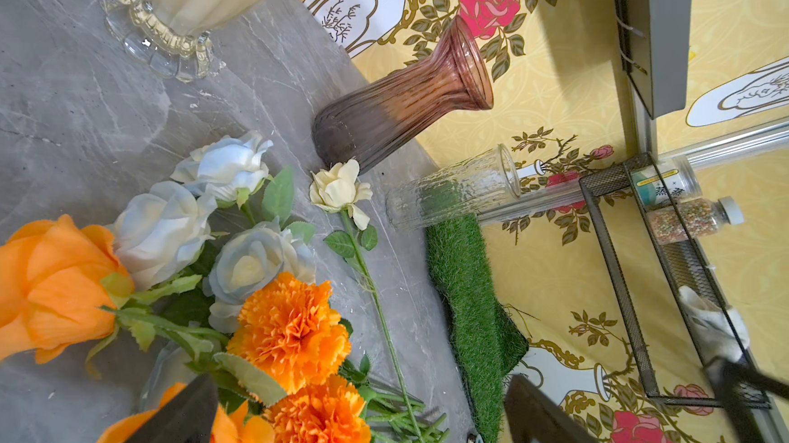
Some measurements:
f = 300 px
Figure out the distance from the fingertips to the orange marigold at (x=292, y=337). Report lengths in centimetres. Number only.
9.9

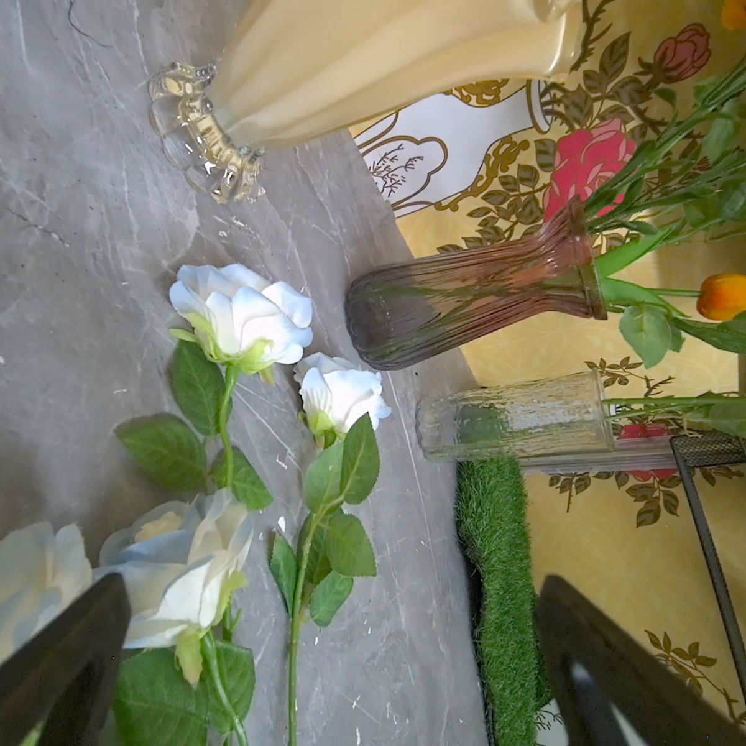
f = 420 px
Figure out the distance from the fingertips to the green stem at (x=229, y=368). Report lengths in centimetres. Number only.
18.1

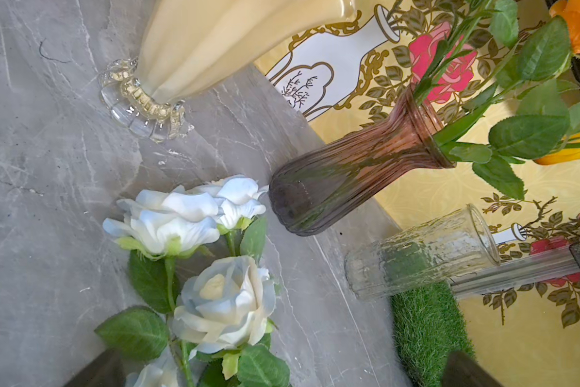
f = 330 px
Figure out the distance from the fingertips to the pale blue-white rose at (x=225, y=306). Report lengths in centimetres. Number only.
14.3

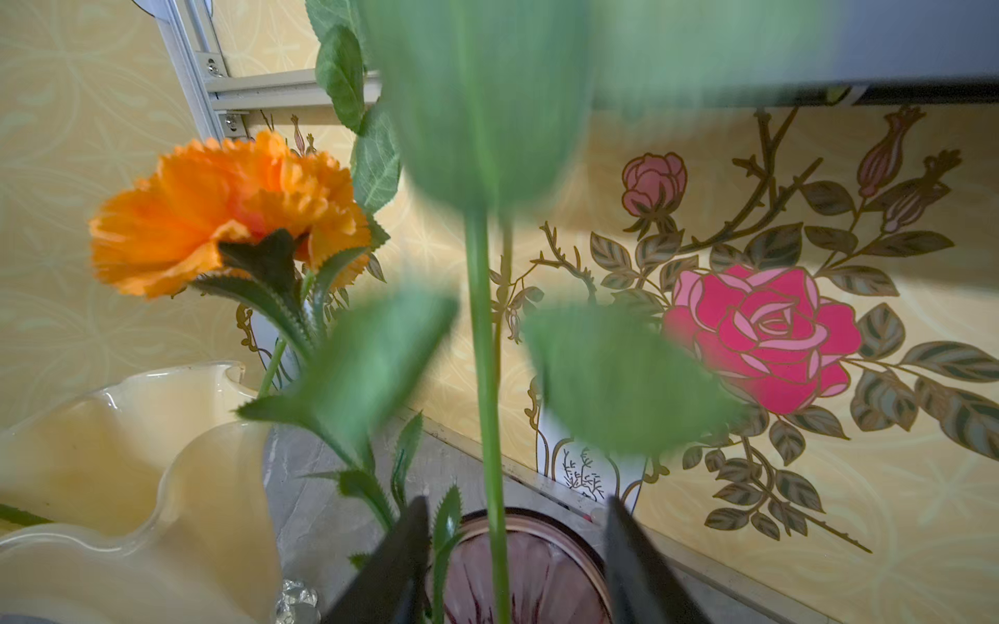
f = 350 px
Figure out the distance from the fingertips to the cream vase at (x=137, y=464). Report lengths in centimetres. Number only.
29.6

